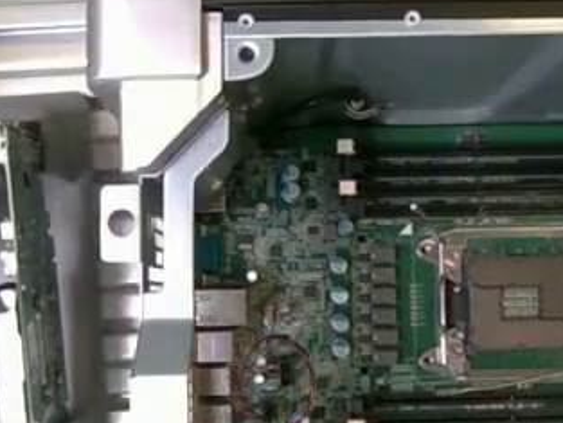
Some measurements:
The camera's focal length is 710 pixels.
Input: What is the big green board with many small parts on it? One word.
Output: Motherboard
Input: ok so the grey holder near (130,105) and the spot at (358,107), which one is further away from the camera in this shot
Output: The spot at (358,107)
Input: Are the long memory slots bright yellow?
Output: No, the long memory slots are black.
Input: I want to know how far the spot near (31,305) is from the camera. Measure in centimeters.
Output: About 29.9 centimeters
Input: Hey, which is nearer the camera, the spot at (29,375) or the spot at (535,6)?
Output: The spot at (535,6)
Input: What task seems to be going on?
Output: Someone or a robot seems to be working on or inspecting the inside of an open computer.
